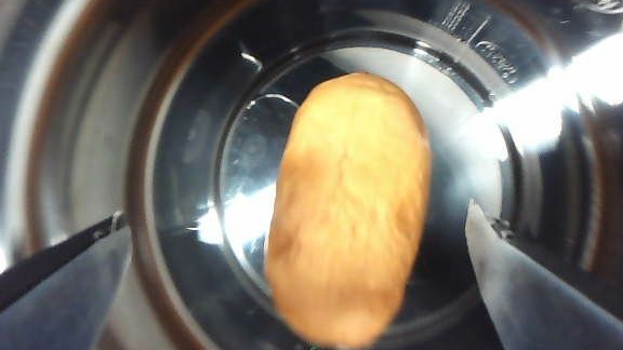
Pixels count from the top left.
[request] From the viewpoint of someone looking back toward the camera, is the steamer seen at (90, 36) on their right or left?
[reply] right
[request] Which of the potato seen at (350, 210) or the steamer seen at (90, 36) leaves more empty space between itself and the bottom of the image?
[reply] the steamer
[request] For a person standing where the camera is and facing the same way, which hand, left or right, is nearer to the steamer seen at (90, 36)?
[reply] left
